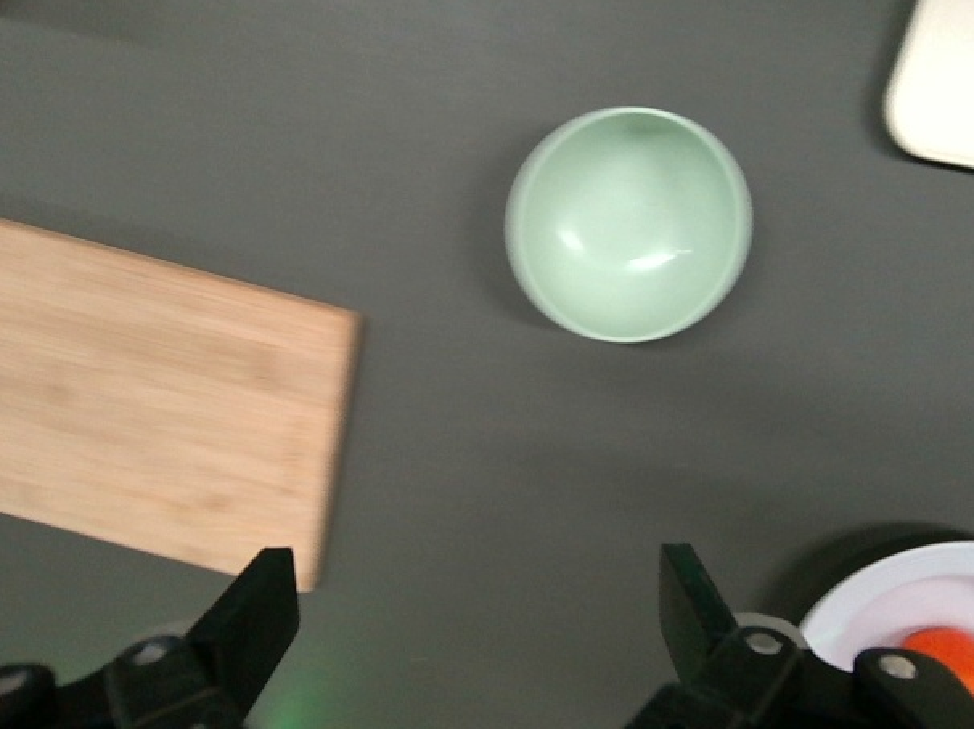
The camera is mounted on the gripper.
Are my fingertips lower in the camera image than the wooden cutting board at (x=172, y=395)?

Yes.

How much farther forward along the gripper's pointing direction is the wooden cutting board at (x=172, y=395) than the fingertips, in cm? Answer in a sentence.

The fingertips would come level with the wooden cutting board after a forward move of 29.7 centimeters.

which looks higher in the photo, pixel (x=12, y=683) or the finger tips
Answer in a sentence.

In the photo, the finger tips appear higher than pixel (x=12, y=683).

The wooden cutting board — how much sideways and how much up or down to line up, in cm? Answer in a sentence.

In the plane perpendicular to the gripper's axis, the tool must move to align with the wooden cutting board by 24.8 centimeters left and 0.2 centimeters up.

